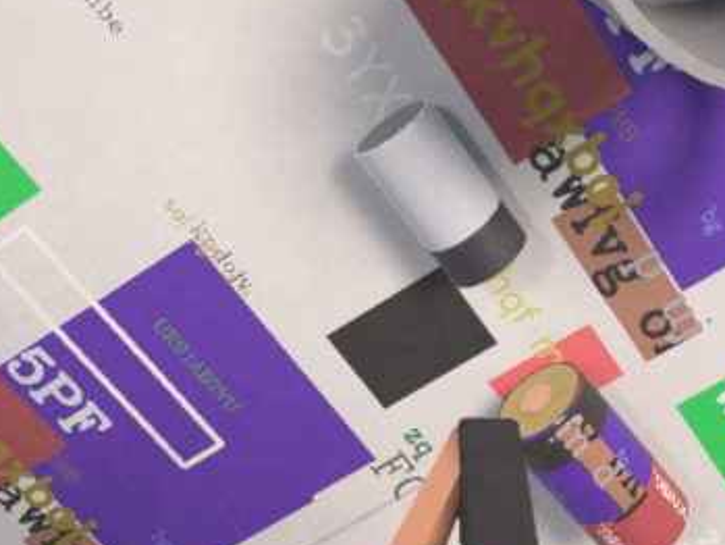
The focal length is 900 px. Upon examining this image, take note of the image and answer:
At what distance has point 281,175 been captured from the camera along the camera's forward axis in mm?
270

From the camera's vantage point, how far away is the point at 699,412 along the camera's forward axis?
0.981 feet

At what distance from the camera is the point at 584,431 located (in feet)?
0.878

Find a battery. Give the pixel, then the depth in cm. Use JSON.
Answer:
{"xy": [441, 194], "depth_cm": 24.3}

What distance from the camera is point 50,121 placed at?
0.874 ft

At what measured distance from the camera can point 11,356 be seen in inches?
11.87

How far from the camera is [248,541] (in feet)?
1.083

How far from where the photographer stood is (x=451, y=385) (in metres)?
0.299

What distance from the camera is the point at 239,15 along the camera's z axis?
0.821ft

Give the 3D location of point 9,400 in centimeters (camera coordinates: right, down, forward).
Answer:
(-11.6, 4.2, 30.9)
